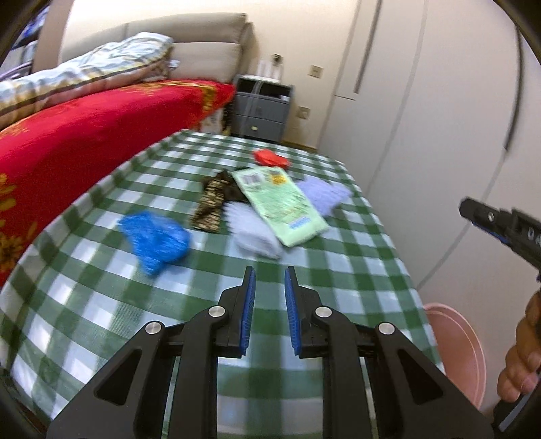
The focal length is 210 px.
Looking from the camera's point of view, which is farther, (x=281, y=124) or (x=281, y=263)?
(x=281, y=124)

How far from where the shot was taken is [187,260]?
0.200 metres

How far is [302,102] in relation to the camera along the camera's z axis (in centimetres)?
134.9

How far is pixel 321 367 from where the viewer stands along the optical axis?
0.454ft

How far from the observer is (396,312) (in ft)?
0.643

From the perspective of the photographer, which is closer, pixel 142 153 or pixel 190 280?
pixel 190 280

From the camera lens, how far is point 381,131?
0.682 m

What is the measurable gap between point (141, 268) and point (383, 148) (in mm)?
807

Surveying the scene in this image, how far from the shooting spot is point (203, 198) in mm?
261

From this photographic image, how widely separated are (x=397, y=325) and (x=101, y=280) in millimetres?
317

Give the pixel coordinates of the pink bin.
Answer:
(465, 351)

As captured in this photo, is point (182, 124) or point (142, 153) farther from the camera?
point (182, 124)

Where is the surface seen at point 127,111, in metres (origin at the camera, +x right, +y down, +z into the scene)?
(-0.270, -0.205, 0.281)

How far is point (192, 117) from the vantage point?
1.929 ft

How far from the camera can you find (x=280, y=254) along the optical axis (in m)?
0.236

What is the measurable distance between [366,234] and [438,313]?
213 mm

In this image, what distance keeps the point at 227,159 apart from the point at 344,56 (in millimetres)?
1396

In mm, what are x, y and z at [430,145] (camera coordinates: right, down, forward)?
(442, -208, 423)
